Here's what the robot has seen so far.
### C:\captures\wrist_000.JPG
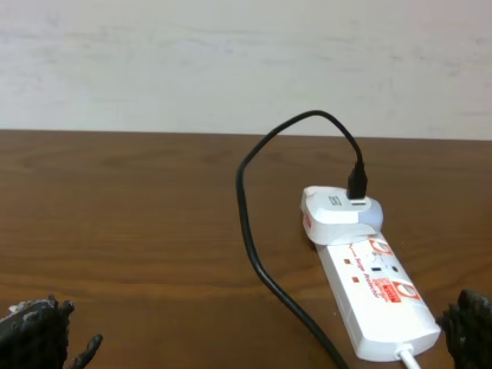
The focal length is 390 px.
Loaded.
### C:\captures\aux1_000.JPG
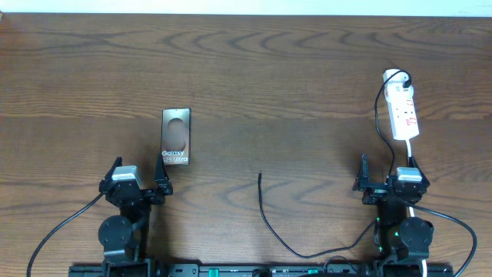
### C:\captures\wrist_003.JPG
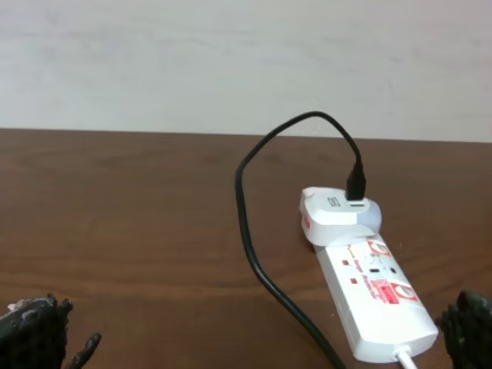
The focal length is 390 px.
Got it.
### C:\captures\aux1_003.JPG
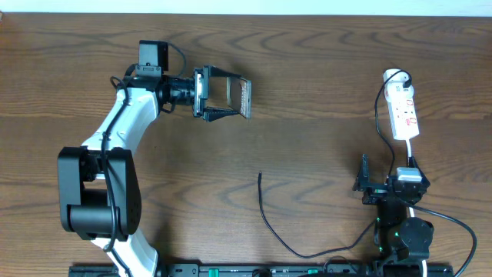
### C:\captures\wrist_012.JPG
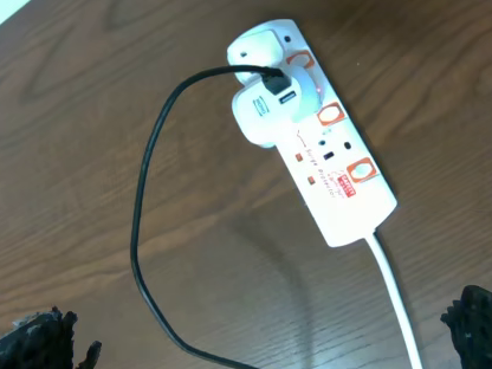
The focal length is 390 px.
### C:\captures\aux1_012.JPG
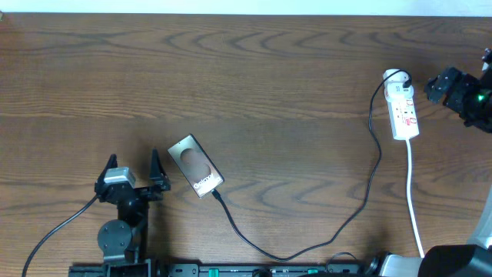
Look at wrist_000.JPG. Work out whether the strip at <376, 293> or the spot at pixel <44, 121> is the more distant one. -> The spot at pixel <44, 121>.
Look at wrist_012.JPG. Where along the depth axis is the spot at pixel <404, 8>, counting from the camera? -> Looks like 33.3 cm.
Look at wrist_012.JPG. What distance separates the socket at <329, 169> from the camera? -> 31.6 cm or so.
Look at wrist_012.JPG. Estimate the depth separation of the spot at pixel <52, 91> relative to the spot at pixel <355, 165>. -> Depth difference is 13.6 cm.
